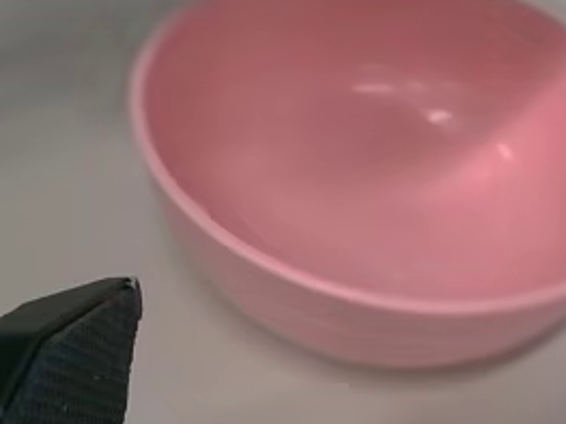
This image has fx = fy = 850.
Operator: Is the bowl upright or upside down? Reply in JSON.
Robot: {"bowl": "upright"}
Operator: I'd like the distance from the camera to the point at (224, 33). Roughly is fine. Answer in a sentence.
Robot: The z-distance from the camera to the point at (224, 33) is 238 millimeters.
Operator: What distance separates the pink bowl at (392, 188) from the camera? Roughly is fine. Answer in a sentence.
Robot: The pink bowl at (392, 188) lies at roughly 256 millimeters from the camera.
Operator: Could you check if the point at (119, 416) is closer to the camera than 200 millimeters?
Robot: Yep.
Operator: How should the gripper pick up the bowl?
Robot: Pinch the rim gently with one finger inside and one outside, keeping the bowl level as it lifts.
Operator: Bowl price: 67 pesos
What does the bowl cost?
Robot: The bowl costs 67 pesos.
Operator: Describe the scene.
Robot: A glossy pink bowl sits on a pale, plain surface, with part of it cut off by the edge of the frame. A dark, ridged gripper finger pokes in at the lower left. The image is slightly blurry.
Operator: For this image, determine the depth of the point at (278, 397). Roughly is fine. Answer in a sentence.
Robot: From the look of it, the point at (278, 397) is 204 millimeters from the camera.
